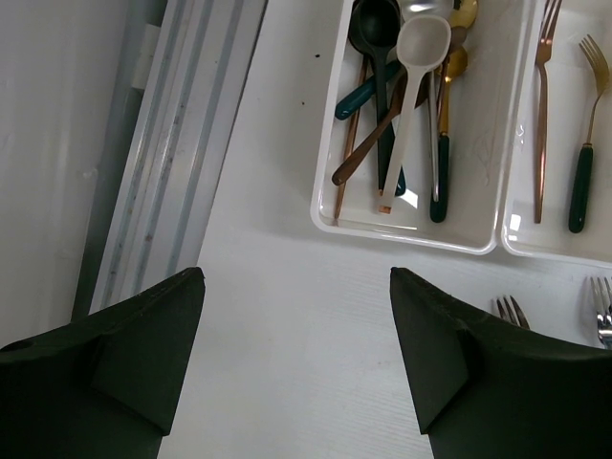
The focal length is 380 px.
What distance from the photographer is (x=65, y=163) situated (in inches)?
14.60

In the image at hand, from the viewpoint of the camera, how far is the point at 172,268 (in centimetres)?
38.0

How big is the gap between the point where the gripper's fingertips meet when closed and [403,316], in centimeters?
4.5

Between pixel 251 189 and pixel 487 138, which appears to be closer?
pixel 487 138

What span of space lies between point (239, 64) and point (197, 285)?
1.001 feet

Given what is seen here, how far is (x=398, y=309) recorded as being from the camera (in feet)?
0.451

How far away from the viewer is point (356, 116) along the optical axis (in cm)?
35.5

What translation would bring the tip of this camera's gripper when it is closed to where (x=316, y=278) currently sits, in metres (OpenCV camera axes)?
(0.013, 0.027, 0.218)

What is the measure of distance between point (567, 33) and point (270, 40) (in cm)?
29.5

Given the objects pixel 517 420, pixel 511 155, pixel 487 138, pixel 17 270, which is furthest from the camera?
pixel 17 270

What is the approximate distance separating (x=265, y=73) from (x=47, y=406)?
35.6cm

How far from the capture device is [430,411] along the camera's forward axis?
0.101m

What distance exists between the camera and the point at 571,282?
1.227 feet

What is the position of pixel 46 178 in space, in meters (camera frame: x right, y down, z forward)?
(-0.245, -0.053, 0.345)

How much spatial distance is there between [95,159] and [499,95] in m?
0.405

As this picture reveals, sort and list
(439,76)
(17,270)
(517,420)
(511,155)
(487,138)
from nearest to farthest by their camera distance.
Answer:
1. (517,420)
2. (511,155)
3. (487,138)
4. (17,270)
5. (439,76)

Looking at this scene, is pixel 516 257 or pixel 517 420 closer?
pixel 517 420

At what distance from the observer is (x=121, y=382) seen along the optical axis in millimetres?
87

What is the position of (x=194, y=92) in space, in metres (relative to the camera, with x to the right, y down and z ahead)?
(-0.117, -0.146, 0.381)

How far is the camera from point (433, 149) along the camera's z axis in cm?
35.0

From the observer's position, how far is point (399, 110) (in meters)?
0.338

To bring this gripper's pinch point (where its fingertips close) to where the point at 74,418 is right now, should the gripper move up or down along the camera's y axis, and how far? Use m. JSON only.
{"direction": "down", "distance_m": 0.018}

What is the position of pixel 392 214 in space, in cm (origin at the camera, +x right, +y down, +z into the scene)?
(8.1, -2.0, 36.3)

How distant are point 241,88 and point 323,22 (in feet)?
0.340

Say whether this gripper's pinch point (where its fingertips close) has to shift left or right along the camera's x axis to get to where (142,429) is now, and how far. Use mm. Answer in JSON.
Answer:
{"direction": "left", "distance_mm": 38}

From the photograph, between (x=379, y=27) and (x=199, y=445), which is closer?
(x=379, y=27)

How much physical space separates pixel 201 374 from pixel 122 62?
0.349 meters
